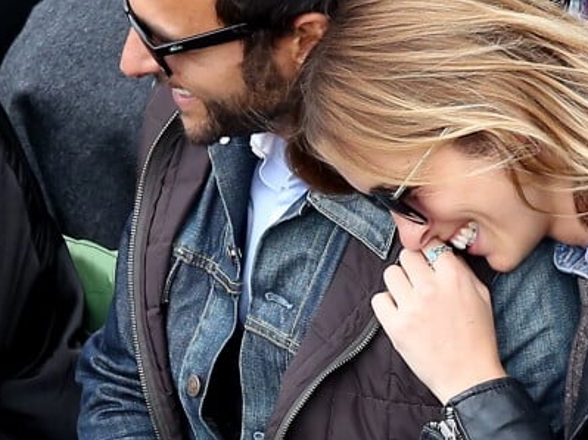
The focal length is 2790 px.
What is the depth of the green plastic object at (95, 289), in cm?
534.8
